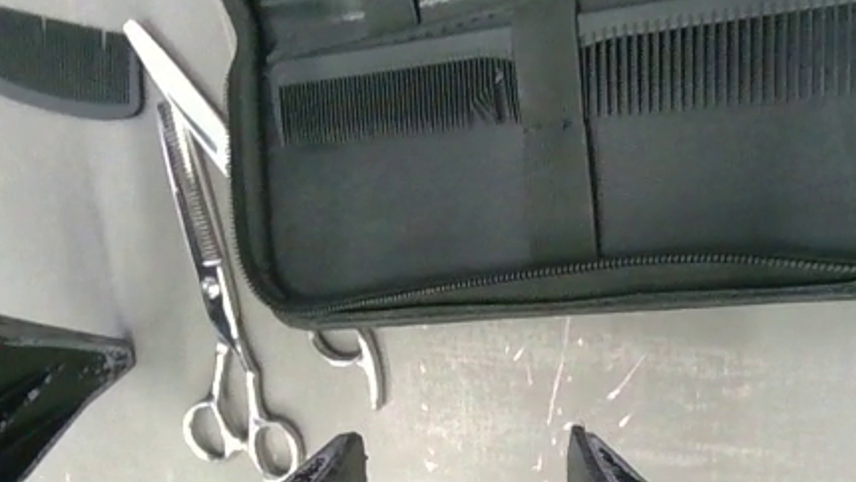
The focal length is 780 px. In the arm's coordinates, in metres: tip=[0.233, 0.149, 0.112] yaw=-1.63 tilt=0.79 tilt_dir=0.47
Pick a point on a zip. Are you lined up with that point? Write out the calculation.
Zip: at (841, 269)
Where the gripper would land, going straight down: (619, 345)
Gap right in the image ≈ 0.060 m
Gap up in the image ≈ 0.031 m
Image right, in the arm's axes = (cos(yaw), sin(yaw)) = (cos(-1.63), sin(-1.63)) = (-0.059, -0.998)
Image up, in the arm's axes = (-sin(yaw), cos(yaw)) = (0.998, -0.059)
Move = gap right × image right + gap up × image up = 0.060 × (-0.059, -0.998) + 0.031 × (0.998, -0.059) = (0.027, -0.062) m
Goal = tip + move = (0.233, 0.149) + (0.027, -0.062) = (0.260, 0.087) m
Length of the move = √(0.027² + (-0.062)²) = 0.068 m
Lined up (within 0.02 m)? 0.068 ≥ 0.02, so no
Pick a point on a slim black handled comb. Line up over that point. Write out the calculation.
Slim black handled comb: at (50, 64)
Where the gripper would land, going straight down: (619, 345)
Gap right in the image ≈ -0.241 m
Gap up in the image ≈ 0.092 m
Image right, in the arm's axes = (cos(yaw), sin(yaw)) = (cos(-1.63), sin(-1.63)) = (-0.059, -0.998)
Image up, in the arm's axes = (-sin(yaw), cos(yaw)) = (0.998, -0.059)
Move = gap right × image right + gap up × image up = -0.241 × (-0.059, -0.998) + 0.092 × (0.998, -0.059) = (0.106, 0.235) m
Goal = tip + move = (0.233, 0.149) + (0.106, 0.235) = (0.339, 0.384) m
Length of the move = √(0.106² + 0.235²) = 0.258 m
Lined up already (within 0.02 m)? 0.258 ≥ 0.02, so no
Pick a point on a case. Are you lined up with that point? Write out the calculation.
Case: at (536, 84)
Where the gripper would land, going straight down: (619, 345)
Gap right in the image ≈ -0.023 m
Gap up in the image ≈ 0.076 m
Image right, in the arm's axes = (cos(yaw), sin(yaw)) = (cos(-1.63), sin(-1.63)) = (-0.059, -0.998)
Image up, in the arm's axes = (-sin(yaw), cos(yaw)) = (0.998, -0.059)
Move = gap right × image right + gap up × image up = -0.023 × (-0.059, -0.998) + 0.076 × (0.998, -0.059) = (0.077, 0.018) m
Goal = tip + move = (0.233, 0.149) + (0.077, 0.018) = (0.310, 0.167) m
Length of the move = √(0.077² + 0.018²) = 0.079 m
Lined up (within 0.02 m)? 0.079 ≥ 0.02, so no
